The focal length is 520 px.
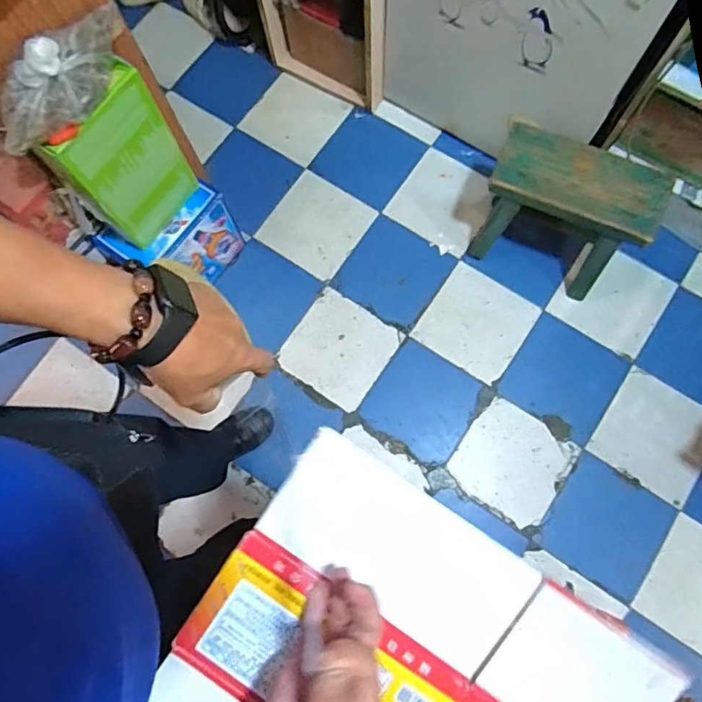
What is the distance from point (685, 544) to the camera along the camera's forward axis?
121.1 centimetres

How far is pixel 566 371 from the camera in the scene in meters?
1.281

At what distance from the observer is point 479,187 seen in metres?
1.389

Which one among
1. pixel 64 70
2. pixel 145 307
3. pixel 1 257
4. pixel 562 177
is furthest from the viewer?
pixel 562 177

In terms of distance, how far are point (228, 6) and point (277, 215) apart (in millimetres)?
696

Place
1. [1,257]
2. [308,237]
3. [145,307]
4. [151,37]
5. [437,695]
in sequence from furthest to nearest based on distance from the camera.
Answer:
[151,37]
[308,237]
[437,695]
[145,307]
[1,257]

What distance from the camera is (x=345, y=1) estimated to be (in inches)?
50.72

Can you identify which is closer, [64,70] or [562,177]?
[64,70]

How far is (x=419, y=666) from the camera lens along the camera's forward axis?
0.406 m

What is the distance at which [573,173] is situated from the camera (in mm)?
1102

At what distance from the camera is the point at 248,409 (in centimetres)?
127.1

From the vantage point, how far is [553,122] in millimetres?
1201

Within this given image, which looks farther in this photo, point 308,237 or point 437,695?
point 308,237

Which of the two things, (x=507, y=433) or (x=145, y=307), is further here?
(x=507, y=433)

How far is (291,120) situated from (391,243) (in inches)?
18.53

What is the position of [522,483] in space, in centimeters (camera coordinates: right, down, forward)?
(39.9, 30.9, 121.6)

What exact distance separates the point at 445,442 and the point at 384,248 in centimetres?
52.0

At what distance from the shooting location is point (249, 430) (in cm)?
122.6

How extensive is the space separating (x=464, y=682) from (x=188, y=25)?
5.836ft

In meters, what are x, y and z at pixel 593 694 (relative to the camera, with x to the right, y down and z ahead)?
(0.186, 0.264, 0.400)

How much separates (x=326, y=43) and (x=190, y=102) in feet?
1.345

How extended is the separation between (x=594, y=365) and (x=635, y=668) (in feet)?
3.255

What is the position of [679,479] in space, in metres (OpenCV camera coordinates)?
(0.758, 0.298, 1.203)
